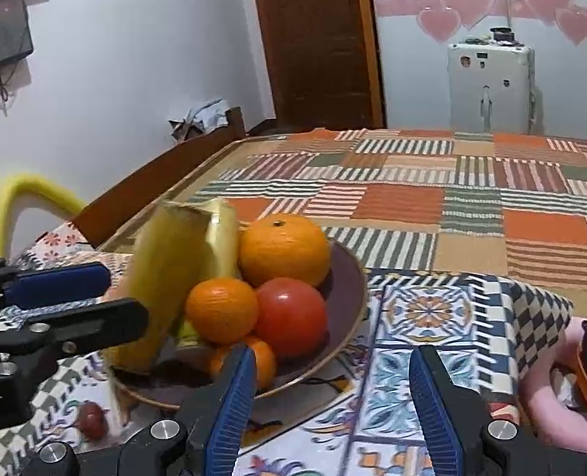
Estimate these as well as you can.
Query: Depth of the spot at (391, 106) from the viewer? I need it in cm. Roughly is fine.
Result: The camera is 201 cm from the spot at (391, 106).
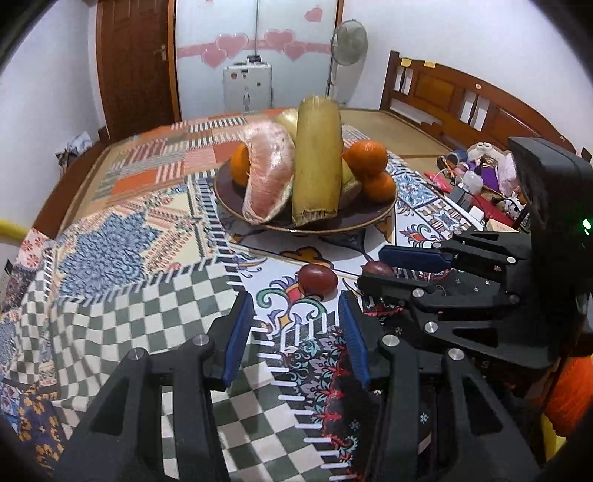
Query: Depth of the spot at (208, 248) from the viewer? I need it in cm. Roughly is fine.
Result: The camera is 19 cm from the spot at (208, 248).
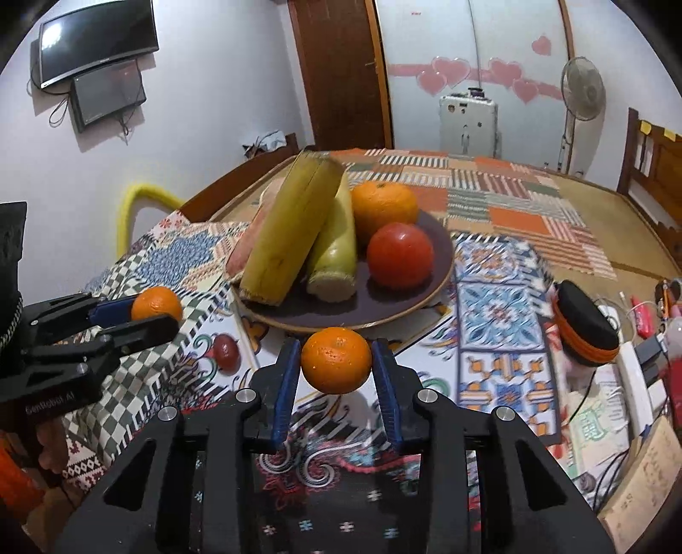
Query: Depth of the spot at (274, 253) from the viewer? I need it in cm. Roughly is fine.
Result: The camera is 16 cm from the spot at (274, 253).
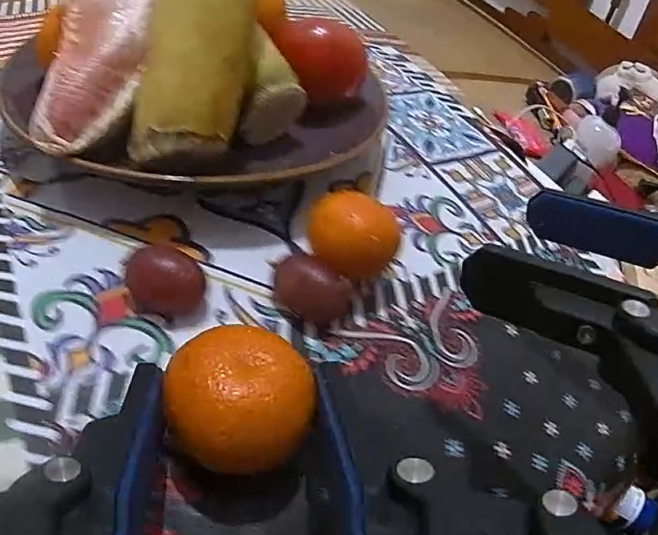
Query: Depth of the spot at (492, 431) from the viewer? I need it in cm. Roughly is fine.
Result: The camera is 15 cm from the spot at (492, 431).
